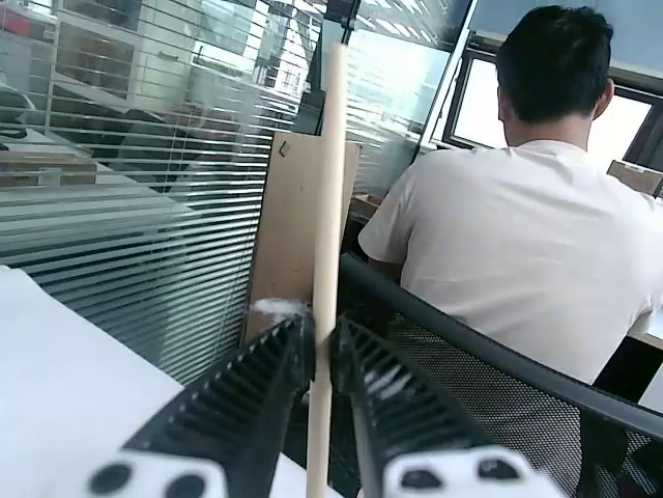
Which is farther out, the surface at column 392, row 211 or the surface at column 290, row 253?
The surface at column 290, row 253.
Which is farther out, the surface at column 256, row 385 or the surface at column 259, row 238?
The surface at column 259, row 238.
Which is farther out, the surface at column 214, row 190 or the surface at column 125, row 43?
The surface at column 214, row 190.
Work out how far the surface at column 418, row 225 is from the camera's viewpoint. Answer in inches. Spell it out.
Thirty-two inches.
